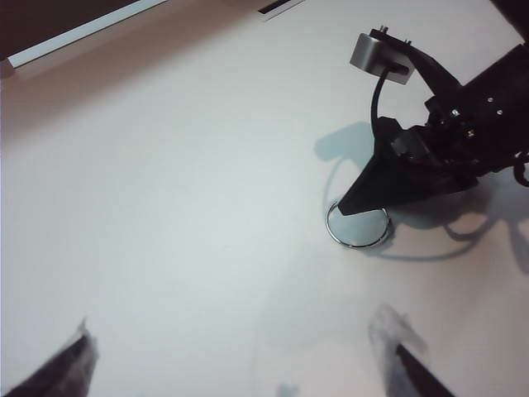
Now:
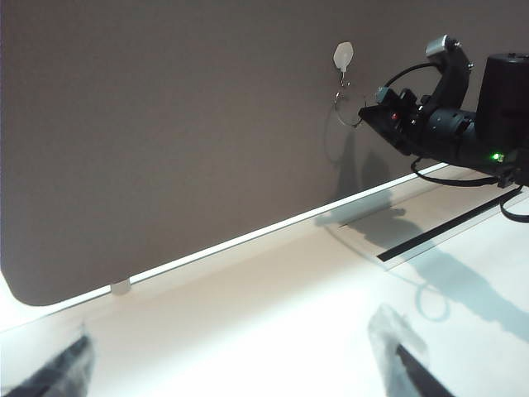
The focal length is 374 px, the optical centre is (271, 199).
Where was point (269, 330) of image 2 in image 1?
[156, 78]
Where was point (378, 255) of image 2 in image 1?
[259, 10]
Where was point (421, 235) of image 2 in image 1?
out of view
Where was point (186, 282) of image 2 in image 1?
[70, 57]
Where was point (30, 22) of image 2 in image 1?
out of view
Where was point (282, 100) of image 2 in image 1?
out of view
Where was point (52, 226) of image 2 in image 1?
out of view
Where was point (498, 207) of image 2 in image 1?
out of view
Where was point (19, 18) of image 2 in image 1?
out of view
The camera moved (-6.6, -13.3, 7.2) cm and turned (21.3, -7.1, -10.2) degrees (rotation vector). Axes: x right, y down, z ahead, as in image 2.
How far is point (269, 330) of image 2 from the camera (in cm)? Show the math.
Match in image 1: (156, 78)
Lens distortion: small
Corrected for the turn = (156, 78) rotated by (-21.3, 7.1, 10.2) degrees = (219, 209)
Parallax in y = 209 - 330 = -121 px
Pixels from centre = 209 - 199 = 10 px
Depth = (focal length × move down - pixels from centre × move ahead) / parallax = (374 × (-13.3) - 10 × 7.2) / (-121) = (-4974.2 - 72) / (-121) = -5046.2 / (-121) = 41.7 cm
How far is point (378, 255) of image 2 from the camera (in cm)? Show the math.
Match in image 1: (259, 10)
Lens distortion: small
Corrected for the turn = (259, 10) rotated by (-21.3, 7.1, 10.2) degrees = (323, 166)
Parallax in y = 166 - 255 = -89 px
Pixels from centre = 166 - 199 = -33 px
Depth = (focal length × move down - pixels from centre × move ahead) / parallax = (374 × (-13.3) - (-33) × 7.2) / (-89) = (-4974.2 - (-237.6)) / (-89) = -4736.6 / (-89) = 53.2 cm
